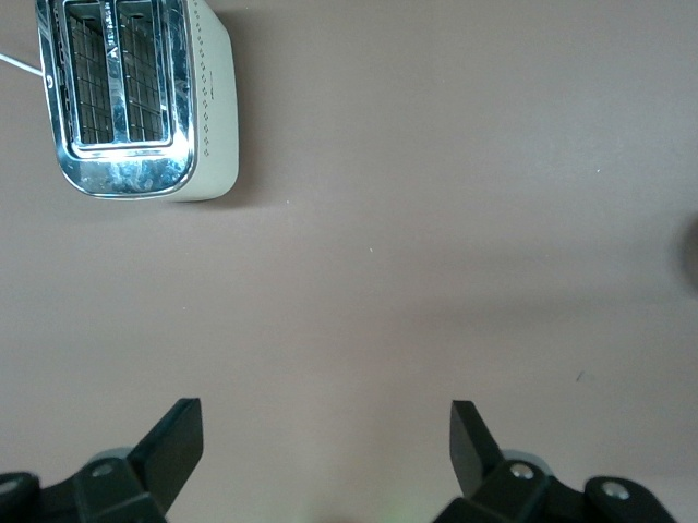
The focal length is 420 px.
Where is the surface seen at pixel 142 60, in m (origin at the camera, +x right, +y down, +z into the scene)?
(-0.231, -0.226, 0.460)

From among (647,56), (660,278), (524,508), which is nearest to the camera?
(524,508)

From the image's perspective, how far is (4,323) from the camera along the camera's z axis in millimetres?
651

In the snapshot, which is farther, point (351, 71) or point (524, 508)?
point (351, 71)

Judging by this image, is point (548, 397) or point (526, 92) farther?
point (548, 397)

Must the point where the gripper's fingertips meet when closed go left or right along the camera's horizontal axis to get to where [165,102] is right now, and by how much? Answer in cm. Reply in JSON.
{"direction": "left", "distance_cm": 18.1}

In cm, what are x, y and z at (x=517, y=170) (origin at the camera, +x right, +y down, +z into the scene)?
(23.5, -13.6, 60.0)

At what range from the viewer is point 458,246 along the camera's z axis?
0.62 metres

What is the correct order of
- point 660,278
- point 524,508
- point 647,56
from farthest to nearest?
point 660,278, point 647,56, point 524,508

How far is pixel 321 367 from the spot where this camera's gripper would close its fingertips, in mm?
493

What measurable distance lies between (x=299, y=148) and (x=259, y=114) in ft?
0.24

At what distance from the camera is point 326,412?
657 mm

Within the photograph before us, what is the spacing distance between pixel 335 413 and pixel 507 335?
0.950 ft

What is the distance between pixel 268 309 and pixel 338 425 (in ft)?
0.70

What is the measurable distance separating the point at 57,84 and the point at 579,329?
734 millimetres

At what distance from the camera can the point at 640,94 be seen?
581mm

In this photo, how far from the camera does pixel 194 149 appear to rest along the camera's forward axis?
1.432 feet

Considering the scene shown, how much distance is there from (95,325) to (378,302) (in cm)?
43.8

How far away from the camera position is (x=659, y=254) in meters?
0.61

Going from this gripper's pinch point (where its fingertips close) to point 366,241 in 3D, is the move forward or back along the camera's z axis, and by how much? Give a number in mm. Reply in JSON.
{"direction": "forward", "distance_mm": 455}

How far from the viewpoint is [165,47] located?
425mm

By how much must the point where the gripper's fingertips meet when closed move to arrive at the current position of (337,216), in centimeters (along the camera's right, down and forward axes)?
(-1.1, -13.5, 45.1)

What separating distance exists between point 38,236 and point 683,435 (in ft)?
3.38

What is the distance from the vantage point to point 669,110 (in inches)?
22.96

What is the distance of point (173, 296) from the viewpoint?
0.64 m

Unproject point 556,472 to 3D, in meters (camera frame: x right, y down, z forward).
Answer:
(0.323, 0.326, 0.662)
